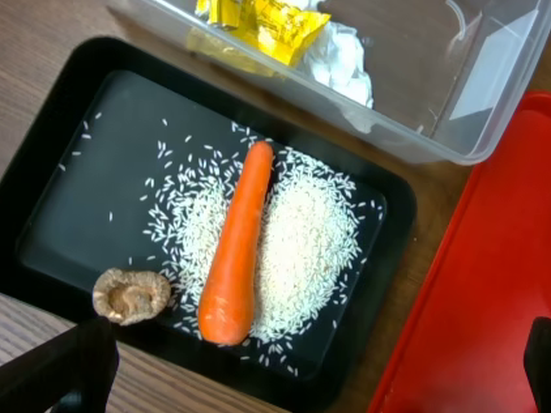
### Pushing the black tray @ 46,241 leftward: does that bring it nearer the image centre?
no

### Discarding the one that sits lower in the picture, which of the carrot @ 226,303 or the yellow wrapper @ 278,29 is kept?
the yellow wrapper

